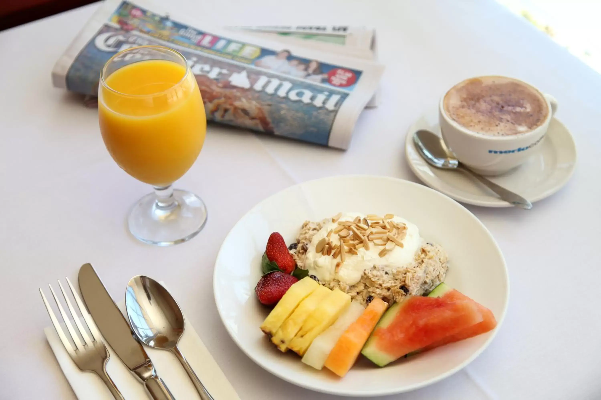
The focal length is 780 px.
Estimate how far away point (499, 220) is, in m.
0.667
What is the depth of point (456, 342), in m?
0.554
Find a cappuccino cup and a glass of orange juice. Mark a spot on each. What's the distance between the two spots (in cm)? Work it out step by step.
Cappuccino cup: pixel (494, 122), depth ~ 67.9 cm
Glass of orange juice: pixel (155, 137), depth ~ 62.0 cm
Offset across the image ~ 28.4 cm
Depth offset = 67.9 - 62.0 = 5.9 cm
Straight-line distance = sqrt(offset across the image**2 + depth offset**2) = sqrt(28.4**2 + 5.9**2) = 29.0 cm
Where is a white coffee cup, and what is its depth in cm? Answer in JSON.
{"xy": [491, 145], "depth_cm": 66.2}
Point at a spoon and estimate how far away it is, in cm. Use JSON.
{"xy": [452, 163], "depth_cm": 70.3}
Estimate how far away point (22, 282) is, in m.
0.636
